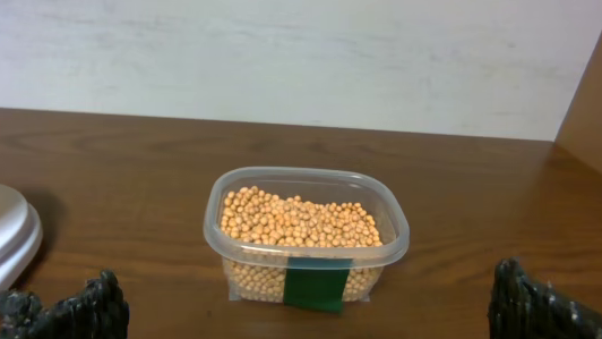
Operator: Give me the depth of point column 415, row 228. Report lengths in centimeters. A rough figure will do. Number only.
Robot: 42
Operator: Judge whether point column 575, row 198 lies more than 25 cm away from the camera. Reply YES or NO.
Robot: YES
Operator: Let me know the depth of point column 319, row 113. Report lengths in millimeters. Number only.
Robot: 630
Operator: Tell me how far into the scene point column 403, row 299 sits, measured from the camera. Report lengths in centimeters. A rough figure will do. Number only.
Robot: 32
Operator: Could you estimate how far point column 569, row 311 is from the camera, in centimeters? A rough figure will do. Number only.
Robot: 7
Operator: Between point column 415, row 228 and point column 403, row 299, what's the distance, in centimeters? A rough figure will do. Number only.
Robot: 11
